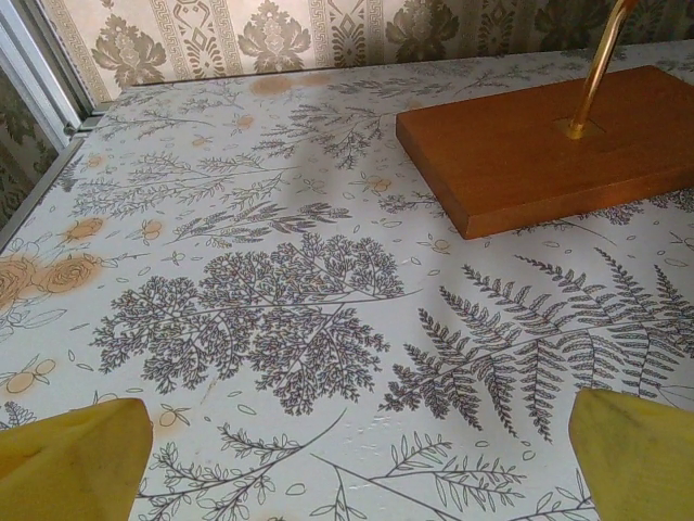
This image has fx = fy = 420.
### What distance is pixel (386, 157) from the camera at?
A) 29.7 centimetres
B) 17.2 centimetres
C) 51.3 centimetres
A) 29.7 centimetres

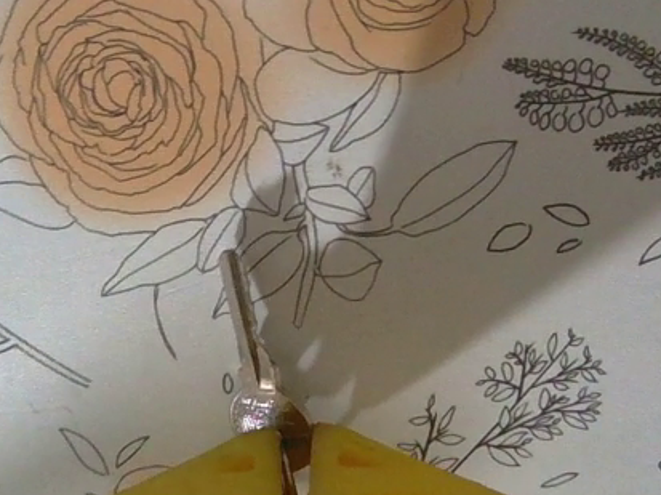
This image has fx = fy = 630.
### What distance is pixel (103, 430) from the camera at?
A) 9.9 centimetres
B) 18.4 centimetres
C) 5.4 centimetres
D) 2.9 centimetres
A) 9.9 centimetres

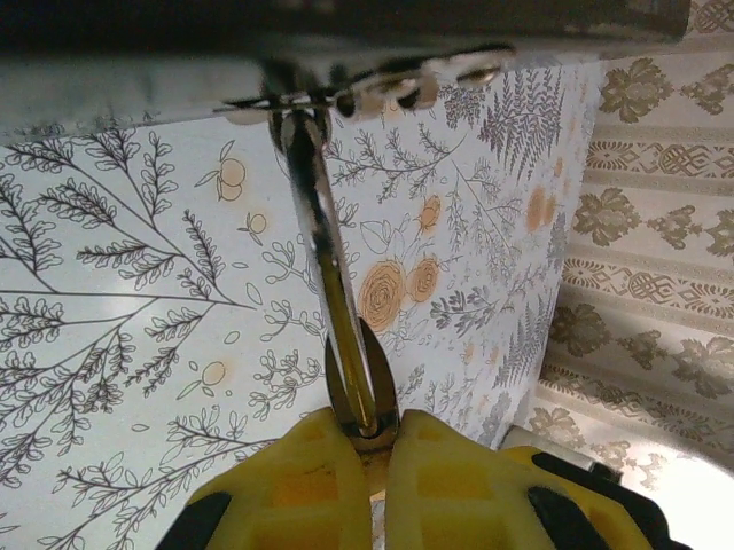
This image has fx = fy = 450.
### What distance is pixel (93, 433) from the camera at?
A) 19.8 centimetres
B) 12.8 centimetres
B) 12.8 centimetres

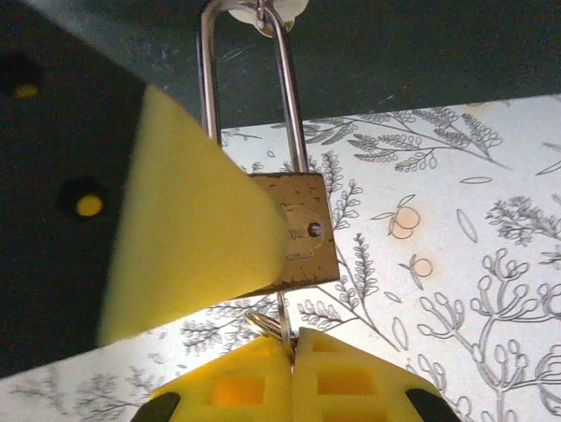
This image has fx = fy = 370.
### What distance is pixel (303, 254) from the camera at?
A) 32.7 centimetres
B) 16.2 centimetres
C) 8.0 centimetres
D) 4.0 centimetres
C) 8.0 centimetres

